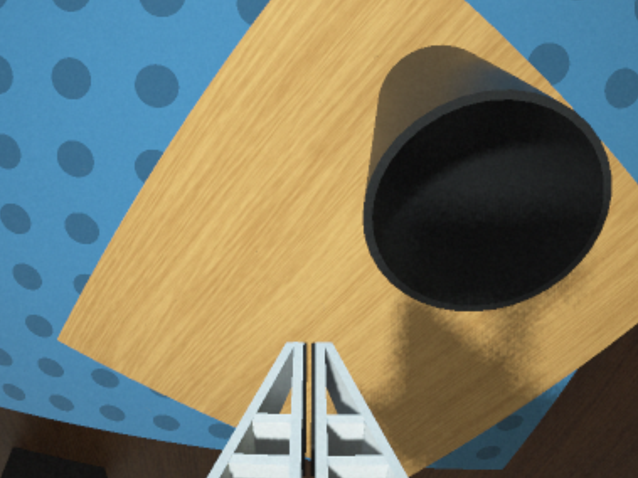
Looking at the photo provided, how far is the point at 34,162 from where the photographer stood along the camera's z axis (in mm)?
257

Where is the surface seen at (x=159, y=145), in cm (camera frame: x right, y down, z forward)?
(-7.9, -4.6, 25.3)

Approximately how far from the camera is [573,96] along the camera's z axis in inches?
9.17

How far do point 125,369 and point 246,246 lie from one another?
0.145m

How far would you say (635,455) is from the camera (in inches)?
77.78

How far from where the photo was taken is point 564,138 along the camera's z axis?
0.561 feet

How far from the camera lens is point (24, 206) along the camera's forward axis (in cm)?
27.3

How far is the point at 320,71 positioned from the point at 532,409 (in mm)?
301

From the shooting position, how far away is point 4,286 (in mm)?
309

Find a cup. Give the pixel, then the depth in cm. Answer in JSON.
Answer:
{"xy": [478, 184], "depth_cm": 22.9}

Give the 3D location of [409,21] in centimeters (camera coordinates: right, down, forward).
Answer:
(3.9, -9.5, 21.6)

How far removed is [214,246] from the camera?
288mm

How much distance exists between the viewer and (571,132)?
6.26 inches
